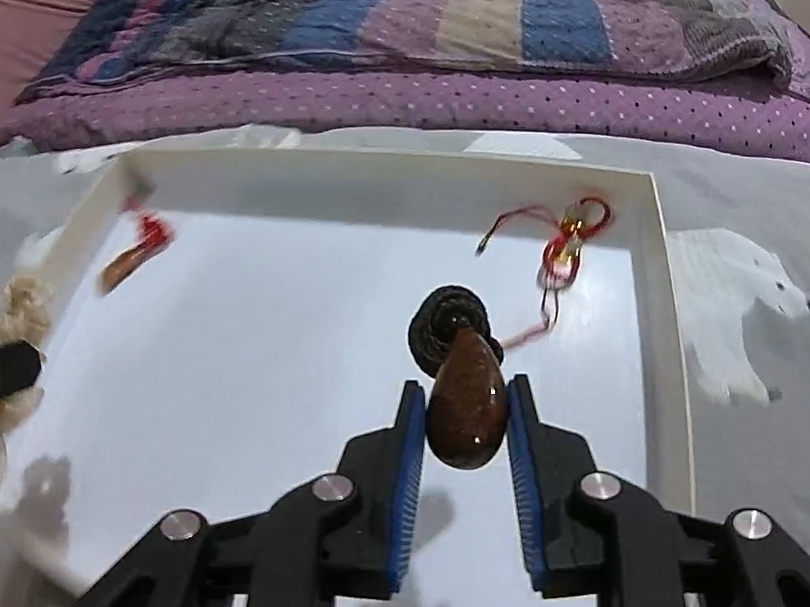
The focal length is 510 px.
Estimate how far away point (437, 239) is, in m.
0.261
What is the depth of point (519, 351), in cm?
21.9
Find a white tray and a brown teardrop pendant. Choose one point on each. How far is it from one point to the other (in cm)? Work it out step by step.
White tray: pixel (207, 386), depth ~ 20.8 cm
Brown teardrop pendant: pixel (467, 404), depth ~ 11.1 cm
Difference across the image ~ 12.2 cm
Depth difference = 20.8 - 11.1 = 9.7 cm
Total distance = sqrt(difference across the image**2 + depth difference**2) = sqrt(12.2**2 + 9.7**2) = 15.6 cm
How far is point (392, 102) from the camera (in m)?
0.857
